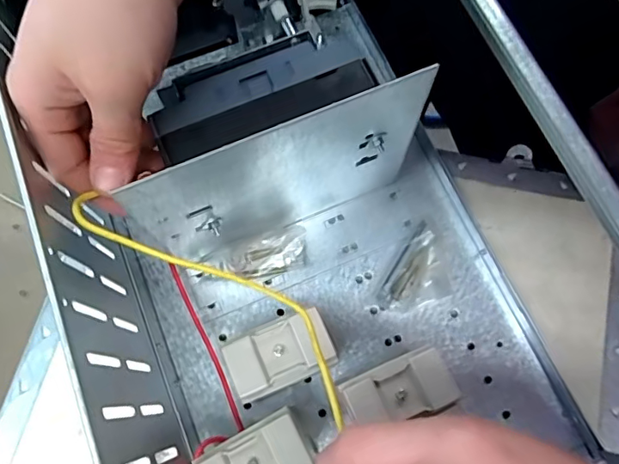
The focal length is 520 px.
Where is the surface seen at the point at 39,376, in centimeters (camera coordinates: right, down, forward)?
(-19.4, 10.4, 37.3)

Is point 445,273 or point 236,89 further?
point 445,273

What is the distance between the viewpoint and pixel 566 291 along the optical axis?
38.7 cm

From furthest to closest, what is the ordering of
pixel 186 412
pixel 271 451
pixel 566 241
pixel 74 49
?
1. pixel 566 241
2. pixel 186 412
3. pixel 271 451
4. pixel 74 49

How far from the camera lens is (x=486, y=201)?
41.1 centimetres

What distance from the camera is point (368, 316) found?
14.90 inches

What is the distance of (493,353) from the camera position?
369mm

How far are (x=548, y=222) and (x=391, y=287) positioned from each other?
13.9 cm

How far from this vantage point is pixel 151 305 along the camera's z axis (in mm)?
379

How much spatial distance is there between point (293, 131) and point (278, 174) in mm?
45

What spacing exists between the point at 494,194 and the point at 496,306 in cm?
9.1

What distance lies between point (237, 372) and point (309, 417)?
95mm

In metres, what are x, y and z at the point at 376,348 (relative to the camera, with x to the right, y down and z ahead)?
(0.048, 0.083, 0.369)

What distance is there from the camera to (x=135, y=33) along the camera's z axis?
224 millimetres

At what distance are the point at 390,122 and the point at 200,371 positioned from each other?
0.215 metres

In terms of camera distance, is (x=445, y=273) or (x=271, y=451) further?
(x=445, y=273)

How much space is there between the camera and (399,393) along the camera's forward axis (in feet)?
0.944

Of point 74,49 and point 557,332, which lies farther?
point 557,332

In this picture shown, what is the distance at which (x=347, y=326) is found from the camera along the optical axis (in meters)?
0.375

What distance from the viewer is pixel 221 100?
0.986 ft

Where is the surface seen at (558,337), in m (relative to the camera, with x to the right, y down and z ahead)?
(0.179, 0.076, 0.373)

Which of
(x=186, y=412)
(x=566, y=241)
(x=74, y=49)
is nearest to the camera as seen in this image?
(x=74, y=49)

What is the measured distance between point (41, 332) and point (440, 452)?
32.6 centimetres
